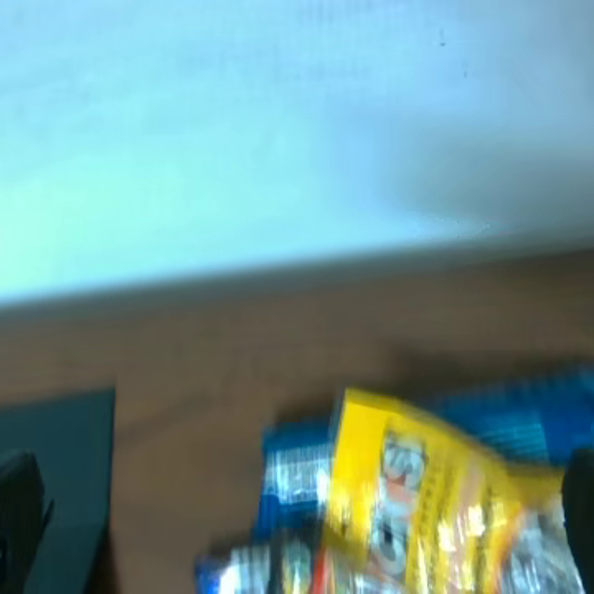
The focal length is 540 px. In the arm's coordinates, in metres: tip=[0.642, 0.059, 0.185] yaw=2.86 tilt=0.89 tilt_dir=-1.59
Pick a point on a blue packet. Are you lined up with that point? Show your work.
Blue packet: at (540, 418)
Where the gripper would land if it went straight down: (415, 518)
Offset right in the picture ≈ 0.062 m
Offset up in the picture ≈ 0.043 m
Picture right, in the arm's axes = (cos(yaw), sin(yaw)) = (cos(2.86), sin(2.86)) = (-0.961, 0.278)
Picture up, in the arm's axes = (-sin(yaw), cos(yaw)) = (-0.278, -0.961)
Move = offset right × picture right + offset up × picture up = 0.062 × (-0.961, 0.278) + 0.043 × (-0.278, -0.961) = (-0.072, -0.024) m
Goal = tip + move = (0.642, 0.059) + (-0.072, -0.024) = (0.570, 0.035) m
Length of the move = √((-0.072)² + (-0.024)²) = 0.076 m
Lined up (within 0.02 m)? 0.076 ≥ 0.02, so no
